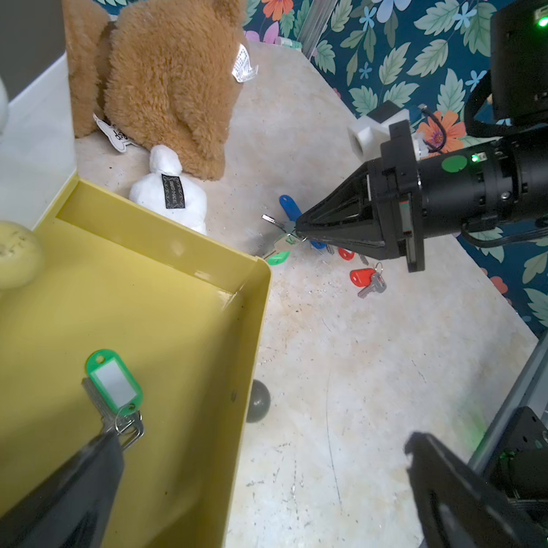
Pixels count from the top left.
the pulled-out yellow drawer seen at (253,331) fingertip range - 14.2 centimeters
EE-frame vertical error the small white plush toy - up 2.1 centimeters
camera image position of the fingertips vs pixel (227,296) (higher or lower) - lower
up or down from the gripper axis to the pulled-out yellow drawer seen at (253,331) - down
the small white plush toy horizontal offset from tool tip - left 8.7 centimeters
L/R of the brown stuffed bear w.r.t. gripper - left
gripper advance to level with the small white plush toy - 21.1 centimeters
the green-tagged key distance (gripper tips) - 16.0 centimeters
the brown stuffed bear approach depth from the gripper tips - 26.1 centimeters
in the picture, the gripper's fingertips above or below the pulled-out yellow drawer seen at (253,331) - below
